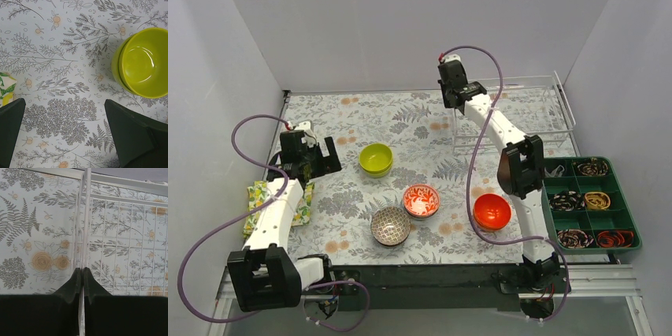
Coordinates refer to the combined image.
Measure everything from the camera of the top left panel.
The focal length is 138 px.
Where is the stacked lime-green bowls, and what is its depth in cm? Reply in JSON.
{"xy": [149, 63], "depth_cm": 26.3}
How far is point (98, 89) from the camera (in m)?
0.290
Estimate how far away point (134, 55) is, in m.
0.258
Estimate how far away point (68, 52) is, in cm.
27.1
